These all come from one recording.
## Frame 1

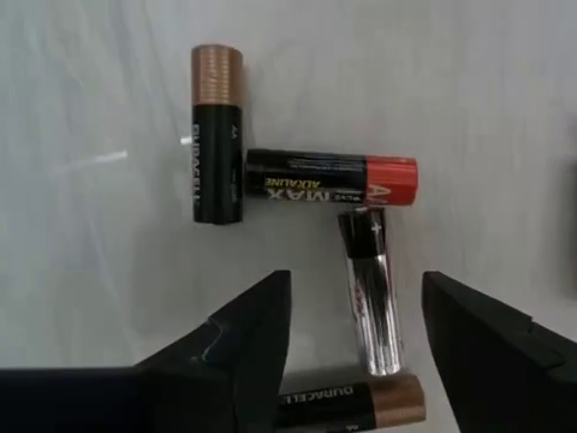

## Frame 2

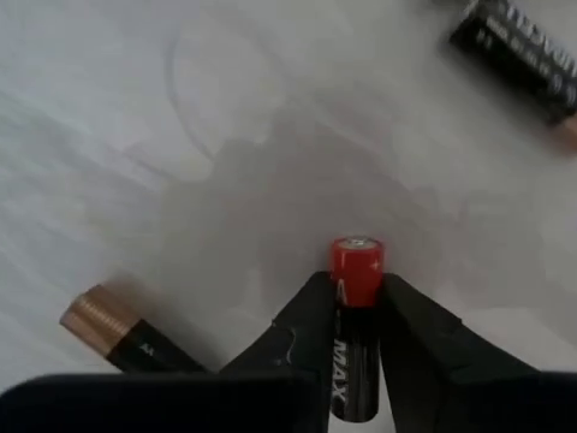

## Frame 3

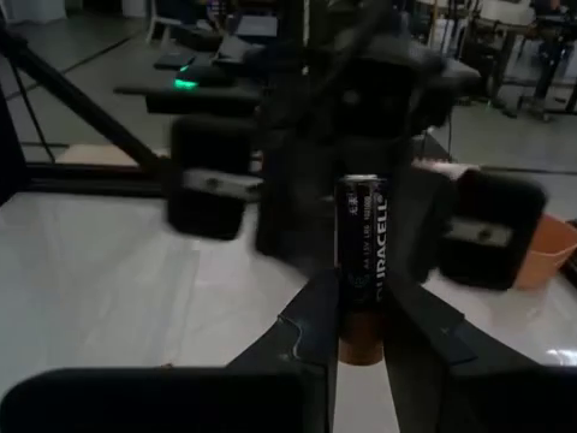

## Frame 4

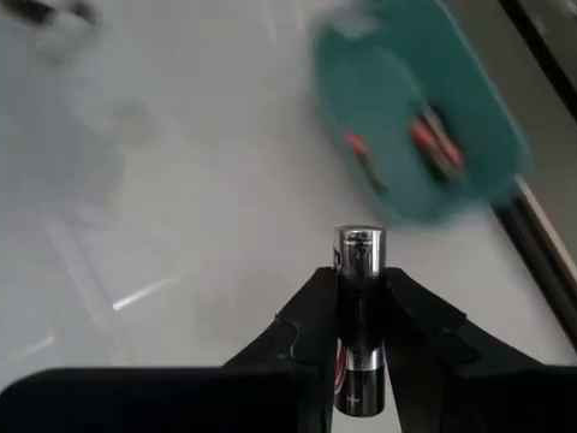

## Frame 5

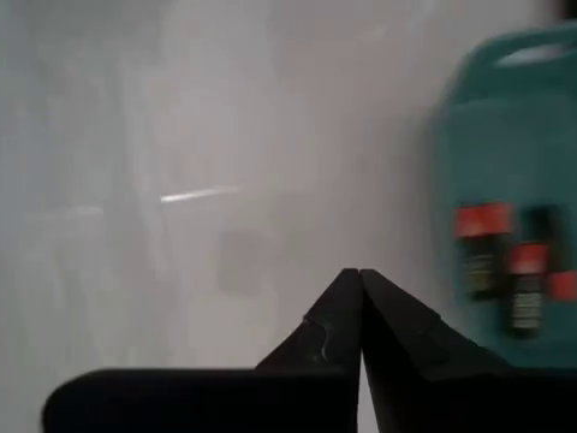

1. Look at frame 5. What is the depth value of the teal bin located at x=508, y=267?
18.8 cm
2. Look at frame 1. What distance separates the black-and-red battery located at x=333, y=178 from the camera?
10.3 cm
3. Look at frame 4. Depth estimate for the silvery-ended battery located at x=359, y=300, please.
9.0 cm
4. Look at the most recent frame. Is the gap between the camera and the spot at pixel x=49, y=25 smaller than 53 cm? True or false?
True
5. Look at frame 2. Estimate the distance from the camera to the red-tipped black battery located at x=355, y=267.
9.1 cm
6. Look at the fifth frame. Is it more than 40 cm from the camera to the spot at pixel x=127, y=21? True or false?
False
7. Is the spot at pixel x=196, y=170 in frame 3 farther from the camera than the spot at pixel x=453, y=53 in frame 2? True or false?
True
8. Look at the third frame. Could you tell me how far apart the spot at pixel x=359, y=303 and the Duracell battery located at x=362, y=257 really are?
1.1 cm
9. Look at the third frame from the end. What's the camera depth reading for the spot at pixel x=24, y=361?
33.7 cm
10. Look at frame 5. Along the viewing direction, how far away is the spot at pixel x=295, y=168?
20.7 cm
